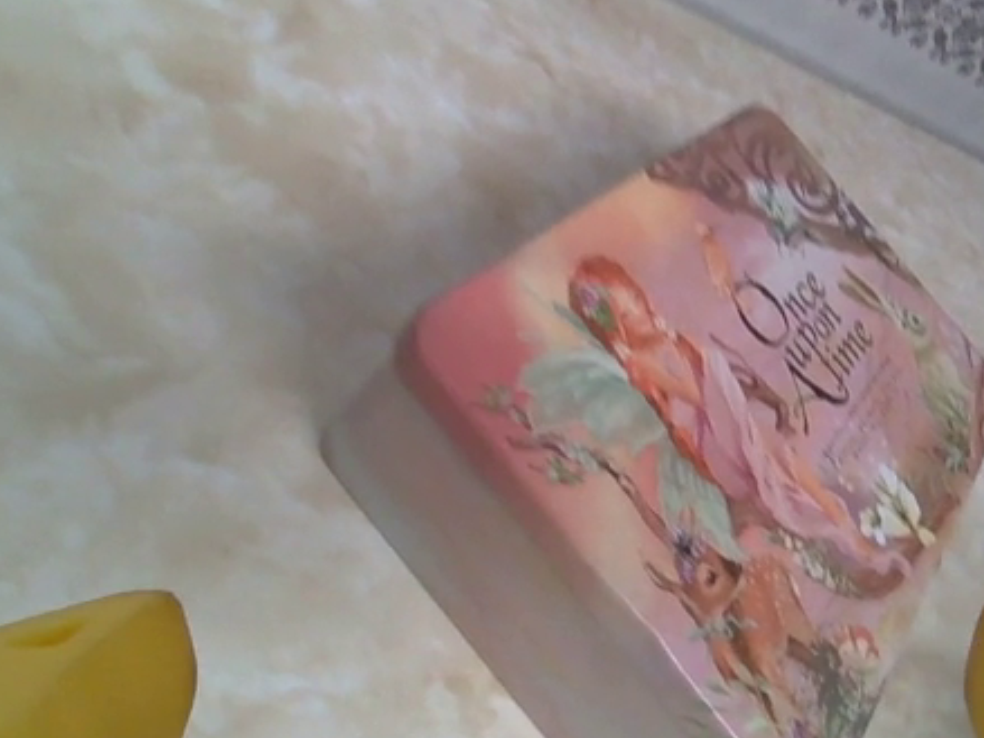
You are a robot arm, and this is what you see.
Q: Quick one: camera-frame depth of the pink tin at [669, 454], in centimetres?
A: about 26.7 centimetres
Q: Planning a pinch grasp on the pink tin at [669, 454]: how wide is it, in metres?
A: about 0.175 metres
